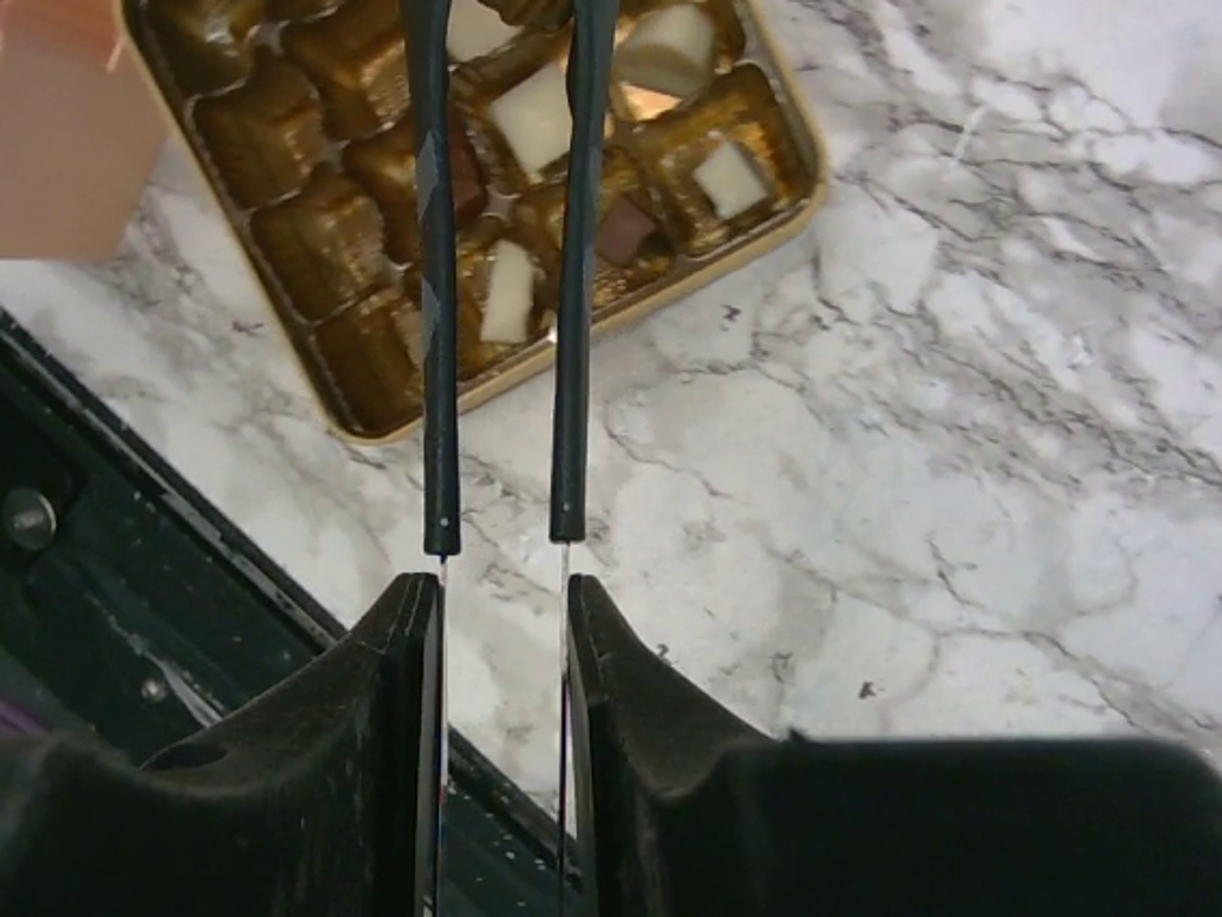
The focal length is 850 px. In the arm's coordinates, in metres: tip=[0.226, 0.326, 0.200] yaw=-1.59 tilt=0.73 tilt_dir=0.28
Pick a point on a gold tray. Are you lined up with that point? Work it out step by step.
Gold tray: pixel (272, 59)
Spot straight below the gripper: (650, 449)
Offset right in the image ~ -0.117 m
Offset up in the image ~ 0.136 m
Image right, in the arm's axes = (cos(yaw), sin(yaw)) = (cos(-1.59), sin(-1.59)) = (-0.019, -1.000)
Image up, in the arm's axes = (-sin(yaw), cos(yaw)) = (1.000, -0.019)
Move = offset right * image right + offset up * image up = -0.117 * (-0.019, -1.000) + 0.136 * (1.000, -0.019) = (0.138, 0.114) m
Goal = tip + move = (0.226, 0.326) + (0.138, 0.114) = (0.364, 0.440) m
Distance to move = sqrt(0.138**2 + 0.114**2) = 0.179 m
Lined up (within 0.02 m)? 0.179 >= 0.02, so no
